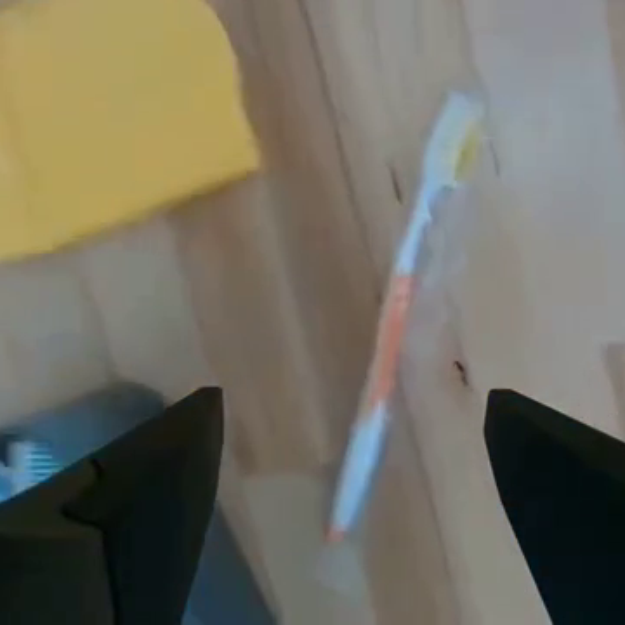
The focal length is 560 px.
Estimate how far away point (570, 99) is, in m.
0.193
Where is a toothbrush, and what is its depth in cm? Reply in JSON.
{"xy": [450, 155], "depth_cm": 20.3}
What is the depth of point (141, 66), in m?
0.216
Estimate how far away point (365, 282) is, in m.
0.218
